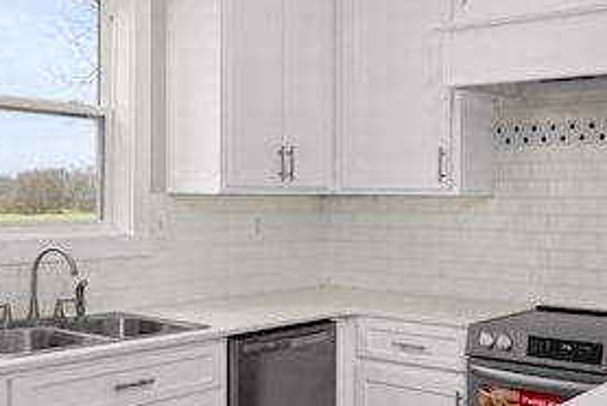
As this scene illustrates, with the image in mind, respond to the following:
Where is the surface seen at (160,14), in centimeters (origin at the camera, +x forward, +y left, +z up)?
(369, 60, 79)

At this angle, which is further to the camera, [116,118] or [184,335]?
[116,118]

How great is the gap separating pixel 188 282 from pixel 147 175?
52 cm

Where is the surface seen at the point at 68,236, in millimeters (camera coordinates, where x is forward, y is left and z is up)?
(3338, 890, -129)

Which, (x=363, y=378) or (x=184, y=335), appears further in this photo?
(x=363, y=378)

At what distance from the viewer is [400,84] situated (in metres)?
3.86

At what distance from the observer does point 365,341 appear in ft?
11.7

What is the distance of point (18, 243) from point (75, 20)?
949mm

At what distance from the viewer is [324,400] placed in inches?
137

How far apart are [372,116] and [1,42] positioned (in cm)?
161

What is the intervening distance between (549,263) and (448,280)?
20.0 inches

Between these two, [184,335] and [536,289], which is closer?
[184,335]

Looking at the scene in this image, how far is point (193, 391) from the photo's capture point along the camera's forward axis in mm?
2963

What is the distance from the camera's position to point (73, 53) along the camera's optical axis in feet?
11.5

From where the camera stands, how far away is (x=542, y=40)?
3.21 metres

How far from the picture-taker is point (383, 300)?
395 cm

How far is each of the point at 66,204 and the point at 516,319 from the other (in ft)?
5.97

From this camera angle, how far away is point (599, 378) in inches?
115

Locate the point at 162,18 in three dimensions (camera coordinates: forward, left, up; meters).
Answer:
(3.70, 0.59, 0.78)

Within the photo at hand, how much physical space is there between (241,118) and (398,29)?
83cm

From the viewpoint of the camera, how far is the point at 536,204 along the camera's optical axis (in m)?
3.85
